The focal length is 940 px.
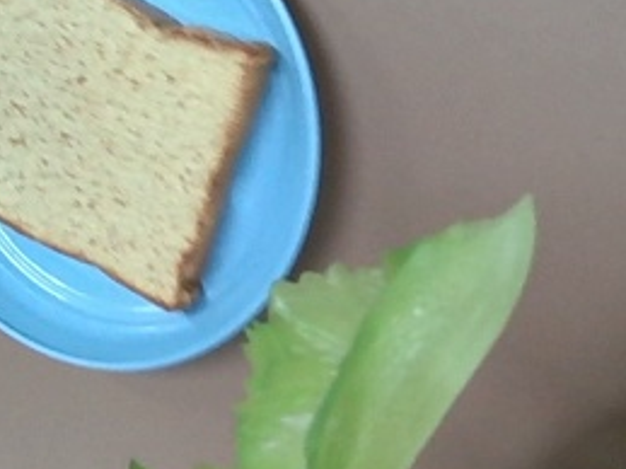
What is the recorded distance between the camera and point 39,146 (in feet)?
1.282

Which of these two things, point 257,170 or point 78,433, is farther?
point 78,433

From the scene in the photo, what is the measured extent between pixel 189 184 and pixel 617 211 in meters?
0.164

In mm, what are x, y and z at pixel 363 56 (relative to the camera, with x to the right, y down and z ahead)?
(20, -67, 362)

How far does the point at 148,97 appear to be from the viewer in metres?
0.371

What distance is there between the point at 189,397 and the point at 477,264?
0.967ft

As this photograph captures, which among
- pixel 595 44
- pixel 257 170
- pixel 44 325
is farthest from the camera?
pixel 44 325

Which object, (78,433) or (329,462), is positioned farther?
(78,433)

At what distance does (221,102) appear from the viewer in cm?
36.2

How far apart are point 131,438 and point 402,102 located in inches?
7.97

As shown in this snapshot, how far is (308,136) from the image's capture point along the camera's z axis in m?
0.347

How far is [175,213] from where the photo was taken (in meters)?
0.379

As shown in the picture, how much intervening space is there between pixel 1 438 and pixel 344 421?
0.364 m

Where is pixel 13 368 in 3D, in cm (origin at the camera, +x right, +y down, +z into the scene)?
(-14.3, 6.5, 45.1)

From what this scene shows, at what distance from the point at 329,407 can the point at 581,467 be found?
0.252 meters

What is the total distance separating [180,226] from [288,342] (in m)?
0.227

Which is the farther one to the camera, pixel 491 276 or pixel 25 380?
pixel 25 380

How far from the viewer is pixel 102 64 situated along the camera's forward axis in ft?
1.227

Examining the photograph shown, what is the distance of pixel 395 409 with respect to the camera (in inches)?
5.63

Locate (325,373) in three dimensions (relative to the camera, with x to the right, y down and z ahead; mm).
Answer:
(2, 23, 153)

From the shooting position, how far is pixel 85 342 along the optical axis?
40.7 cm

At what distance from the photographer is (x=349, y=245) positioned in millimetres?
379

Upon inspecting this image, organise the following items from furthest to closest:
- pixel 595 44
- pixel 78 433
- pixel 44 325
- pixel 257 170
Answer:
pixel 78 433 → pixel 44 325 → pixel 257 170 → pixel 595 44
